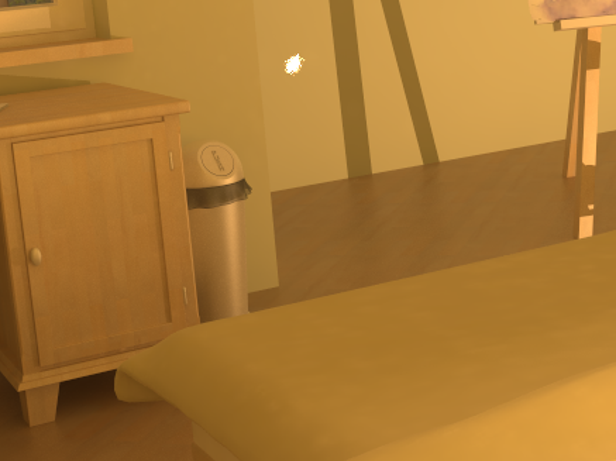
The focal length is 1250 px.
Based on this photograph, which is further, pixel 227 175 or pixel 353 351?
pixel 227 175

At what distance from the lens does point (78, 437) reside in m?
2.90

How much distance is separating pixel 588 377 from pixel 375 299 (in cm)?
69

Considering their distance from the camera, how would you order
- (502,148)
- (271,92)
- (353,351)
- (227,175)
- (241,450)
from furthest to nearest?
1. (502,148)
2. (271,92)
3. (227,175)
4. (353,351)
5. (241,450)

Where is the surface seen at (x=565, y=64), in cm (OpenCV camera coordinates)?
(126, -82, 608)

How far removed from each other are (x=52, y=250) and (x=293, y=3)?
270 cm

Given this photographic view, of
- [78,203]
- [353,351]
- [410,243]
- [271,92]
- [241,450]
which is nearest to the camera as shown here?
[241,450]

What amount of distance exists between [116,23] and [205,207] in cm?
61

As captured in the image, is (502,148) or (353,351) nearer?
(353,351)

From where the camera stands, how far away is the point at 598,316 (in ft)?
6.83

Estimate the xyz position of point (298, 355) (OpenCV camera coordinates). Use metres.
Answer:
(-0.02, 0.20, 2.02)

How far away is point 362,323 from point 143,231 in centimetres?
102

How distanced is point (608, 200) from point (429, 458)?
3.44 meters

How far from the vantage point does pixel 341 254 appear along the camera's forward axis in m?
4.32

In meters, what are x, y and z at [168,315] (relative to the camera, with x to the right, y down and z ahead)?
(-0.34, 0.21, 3.10)

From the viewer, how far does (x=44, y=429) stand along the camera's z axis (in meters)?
2.97

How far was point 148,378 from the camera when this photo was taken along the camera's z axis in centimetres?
218

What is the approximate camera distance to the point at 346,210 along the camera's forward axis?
4.99m

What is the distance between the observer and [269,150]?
5447 mm

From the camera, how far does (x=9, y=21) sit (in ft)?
11.8

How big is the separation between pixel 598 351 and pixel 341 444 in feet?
1.56

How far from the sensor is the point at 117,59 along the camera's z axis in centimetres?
363

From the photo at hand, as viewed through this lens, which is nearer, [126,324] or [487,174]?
[126,324]
